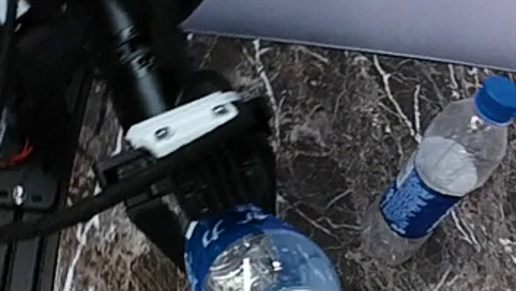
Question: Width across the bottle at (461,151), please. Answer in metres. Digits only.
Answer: 0.052

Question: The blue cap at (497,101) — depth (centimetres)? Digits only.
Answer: 31.1

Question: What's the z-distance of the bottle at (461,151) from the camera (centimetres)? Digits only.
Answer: 34.1

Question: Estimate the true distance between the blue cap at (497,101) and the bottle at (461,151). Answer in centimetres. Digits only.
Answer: 4.9

